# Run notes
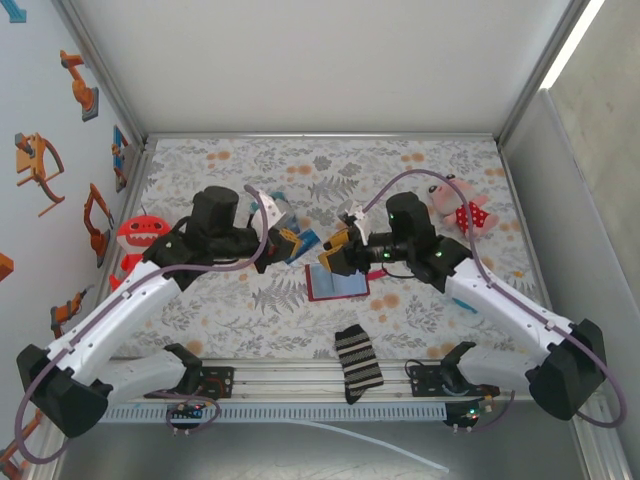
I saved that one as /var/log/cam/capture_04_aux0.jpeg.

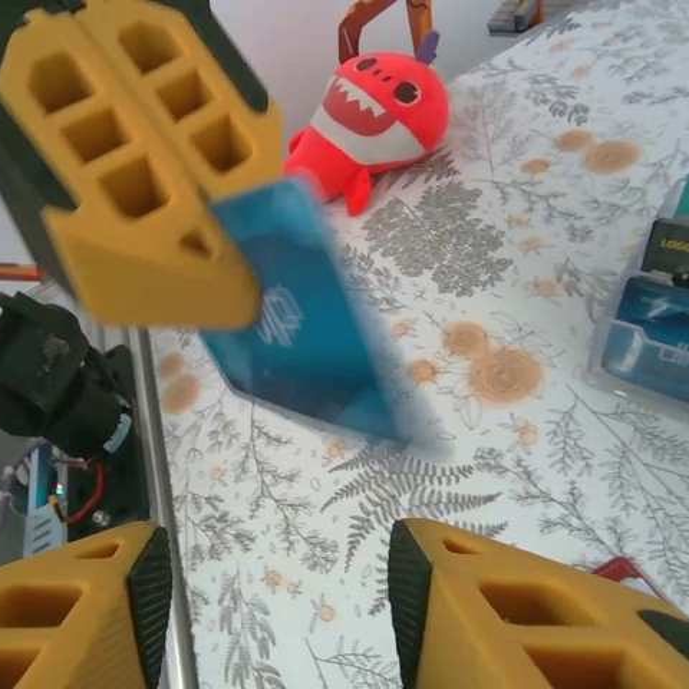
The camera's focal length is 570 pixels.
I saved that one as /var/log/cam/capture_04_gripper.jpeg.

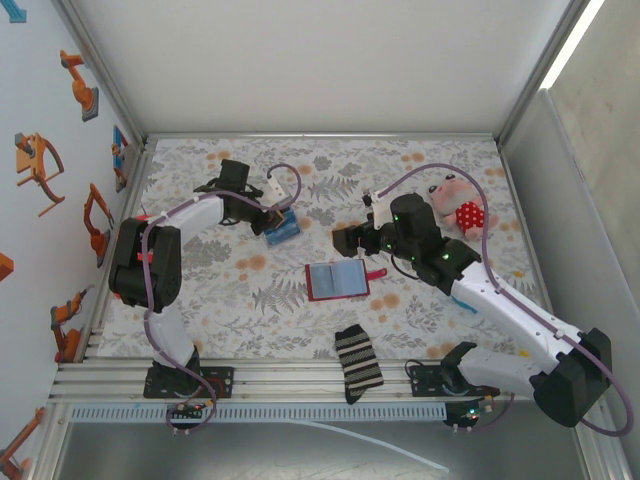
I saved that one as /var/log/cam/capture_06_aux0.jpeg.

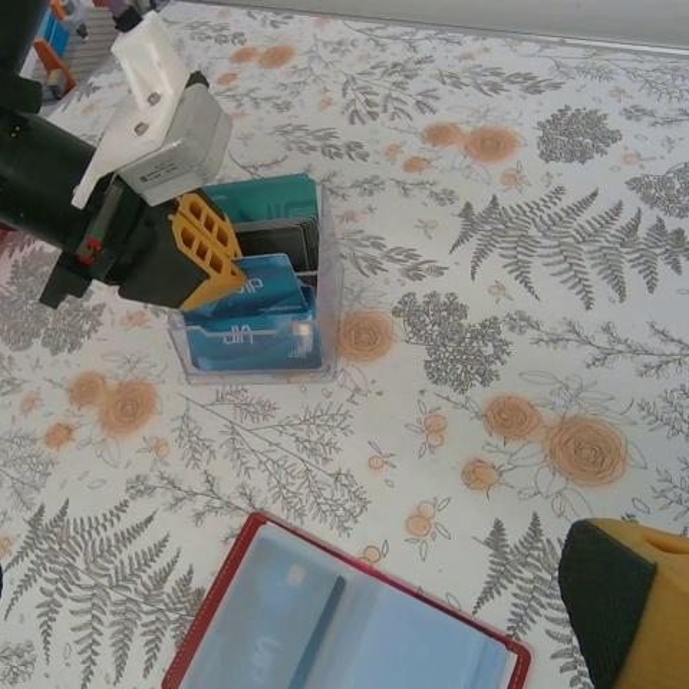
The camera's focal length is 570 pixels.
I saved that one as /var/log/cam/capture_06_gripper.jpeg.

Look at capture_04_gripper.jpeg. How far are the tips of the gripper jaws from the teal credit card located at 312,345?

36 millimeters from the fingertips.

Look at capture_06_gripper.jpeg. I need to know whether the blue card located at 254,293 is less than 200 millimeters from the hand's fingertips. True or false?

False

